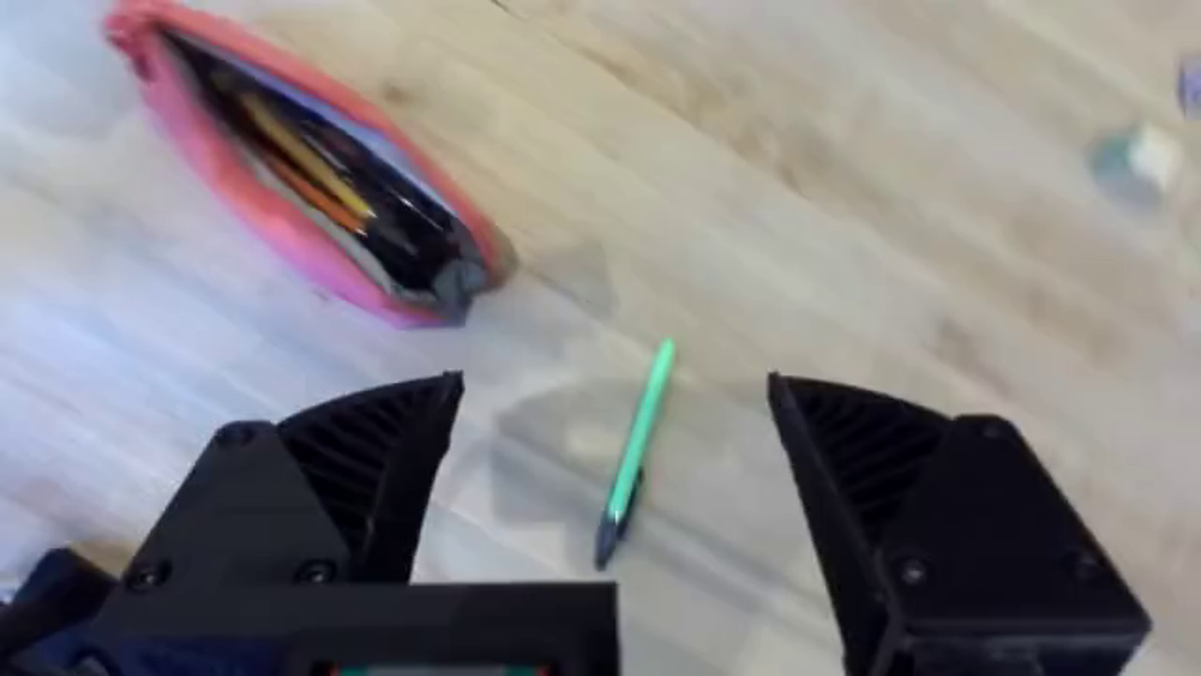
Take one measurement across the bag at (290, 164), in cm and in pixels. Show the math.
Real size ≈ 9.0 cm
Opposite edges: (241, 219), (353, 95)
Size in the image = √((353 − 241)² + (219 − 95)²) = 167 px
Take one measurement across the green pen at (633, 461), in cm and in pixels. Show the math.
Real size ≈ 14.3 cm
Opposite edges: (600, 568), (671, 341)
Size in the image = √((671 − 600)² + (568 − 341)²) = 238 px
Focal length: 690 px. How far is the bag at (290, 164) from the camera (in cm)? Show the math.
Depth = focal length × real size / size in the image = 690 × 9.0 / 167 = 37.2 cm
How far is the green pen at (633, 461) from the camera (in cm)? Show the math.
Depth = focal length × real size / size in the image = 690 × 14.3 / 238 = 41.5 cm
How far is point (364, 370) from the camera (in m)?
0.412
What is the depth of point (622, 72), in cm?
43.4
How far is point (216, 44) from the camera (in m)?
0.334
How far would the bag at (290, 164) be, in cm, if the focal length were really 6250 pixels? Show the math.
Depth = focal length × real size / size in the image = 6250 × 9.0 / 167 = 336.8 cm
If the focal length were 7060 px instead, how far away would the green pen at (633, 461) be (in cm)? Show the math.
Depth = focal length × real size / size in the image = 7060 × 14.3 / 238 = 424.2 cm
